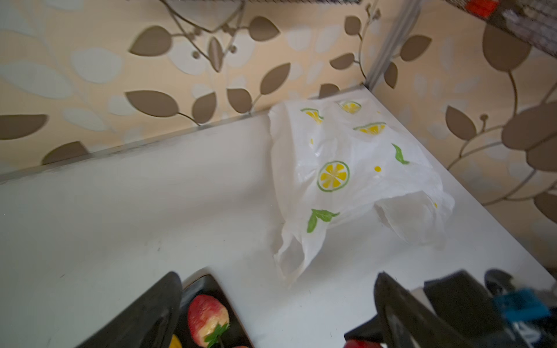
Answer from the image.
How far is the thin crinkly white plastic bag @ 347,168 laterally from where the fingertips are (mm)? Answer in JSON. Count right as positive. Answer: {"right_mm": 127}
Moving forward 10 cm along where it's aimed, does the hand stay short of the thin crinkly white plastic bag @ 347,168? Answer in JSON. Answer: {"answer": true}
